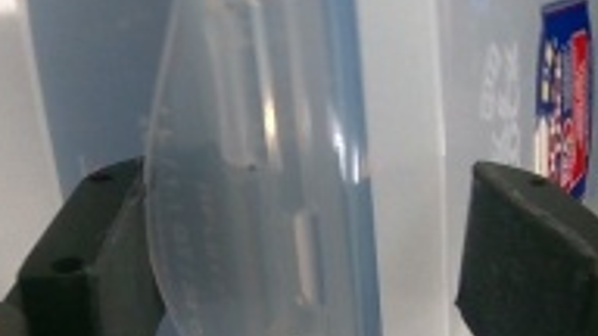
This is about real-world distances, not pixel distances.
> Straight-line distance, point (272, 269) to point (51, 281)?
0.033 m
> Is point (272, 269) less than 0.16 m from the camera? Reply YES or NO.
YES
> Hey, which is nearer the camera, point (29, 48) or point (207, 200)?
point (207, 200)
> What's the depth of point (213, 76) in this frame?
0.094 m
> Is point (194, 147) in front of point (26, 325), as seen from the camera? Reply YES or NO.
NO
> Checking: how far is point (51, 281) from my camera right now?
0.074 m
